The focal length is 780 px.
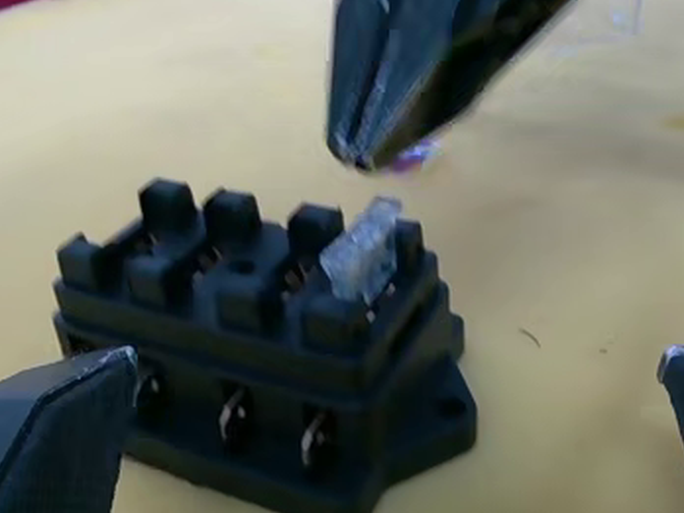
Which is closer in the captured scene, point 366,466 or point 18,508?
point 18,508

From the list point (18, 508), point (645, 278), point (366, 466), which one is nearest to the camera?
point (18, 508)

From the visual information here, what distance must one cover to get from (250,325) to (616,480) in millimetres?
66

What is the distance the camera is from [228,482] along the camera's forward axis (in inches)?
4.98

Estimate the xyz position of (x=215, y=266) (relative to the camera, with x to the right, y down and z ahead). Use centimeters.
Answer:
(-2.3, 0.2, 14.0)

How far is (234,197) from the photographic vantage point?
143mm

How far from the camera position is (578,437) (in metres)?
0.138

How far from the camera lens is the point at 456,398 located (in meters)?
0.136

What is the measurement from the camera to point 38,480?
69 millimetres

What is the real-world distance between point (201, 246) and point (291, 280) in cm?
1.8

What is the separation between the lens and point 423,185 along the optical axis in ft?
0.724

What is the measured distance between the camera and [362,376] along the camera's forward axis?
0.116 metres

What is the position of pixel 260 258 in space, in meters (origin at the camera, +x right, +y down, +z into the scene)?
(-0.015, 0.000, 0.140)

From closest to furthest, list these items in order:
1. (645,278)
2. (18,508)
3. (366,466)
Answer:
(18,508)
(366,466)
(645,278)

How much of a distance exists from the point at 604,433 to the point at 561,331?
0.030 metres

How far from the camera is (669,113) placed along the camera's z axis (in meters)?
0.252

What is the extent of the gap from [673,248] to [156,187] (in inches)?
4.79

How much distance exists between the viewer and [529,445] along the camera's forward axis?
13.7cm

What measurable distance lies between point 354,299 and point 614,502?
5.5 cm

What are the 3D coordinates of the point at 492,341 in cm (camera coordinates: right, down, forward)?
(3.1, 1.7, 16.1)

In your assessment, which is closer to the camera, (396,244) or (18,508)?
(18,508)

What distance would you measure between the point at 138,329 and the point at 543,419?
0.247 ft
